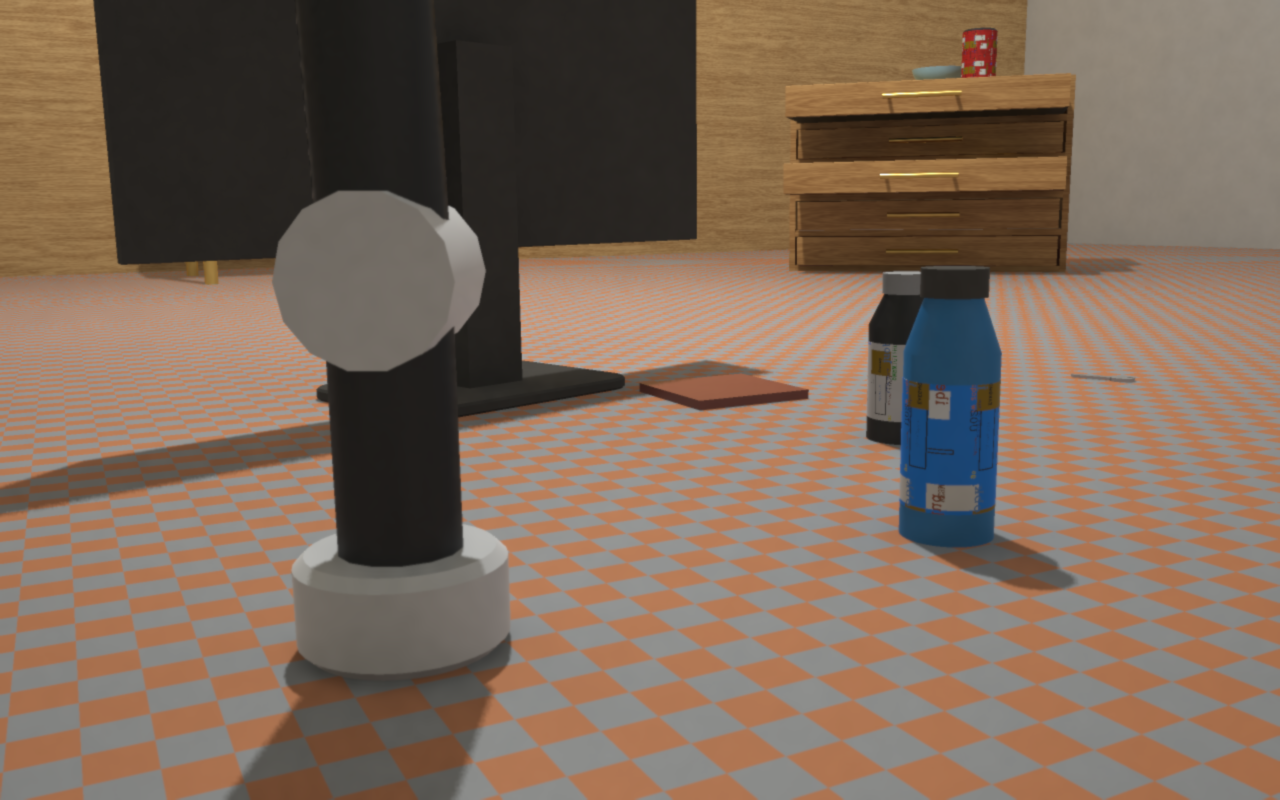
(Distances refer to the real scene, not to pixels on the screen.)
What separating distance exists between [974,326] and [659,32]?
25.54 inches

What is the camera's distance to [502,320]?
0.908 meters

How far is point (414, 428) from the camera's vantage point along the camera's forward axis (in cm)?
36.4

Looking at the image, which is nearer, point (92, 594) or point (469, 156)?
point (92, 594)

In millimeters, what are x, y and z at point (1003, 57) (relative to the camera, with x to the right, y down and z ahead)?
(1379, -1299, 4195)

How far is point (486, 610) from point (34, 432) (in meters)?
0.562

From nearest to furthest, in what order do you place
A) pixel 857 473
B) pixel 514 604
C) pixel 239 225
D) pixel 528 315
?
1. pixel 514 604
2. pixel 857 473
3. pixel 239 225
4. pixel 528 315

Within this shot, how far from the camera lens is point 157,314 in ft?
5.563

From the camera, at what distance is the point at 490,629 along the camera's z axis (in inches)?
14.85

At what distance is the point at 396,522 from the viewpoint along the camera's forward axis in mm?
366

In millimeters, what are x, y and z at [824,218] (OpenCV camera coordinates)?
(425, -418, 2549)

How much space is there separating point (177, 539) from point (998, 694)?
377 mm

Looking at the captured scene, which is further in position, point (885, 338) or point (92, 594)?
point (885, 338)

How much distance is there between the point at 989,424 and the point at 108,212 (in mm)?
2877

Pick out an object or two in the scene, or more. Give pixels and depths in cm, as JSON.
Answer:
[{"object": "monitor", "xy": [517, 136], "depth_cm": 93.2}, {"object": "bottle", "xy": [950, 412], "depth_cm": 48.6}]

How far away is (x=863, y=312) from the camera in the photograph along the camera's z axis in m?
1.582

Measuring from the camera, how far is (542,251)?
3445 mm

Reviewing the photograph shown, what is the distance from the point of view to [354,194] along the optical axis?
339mm
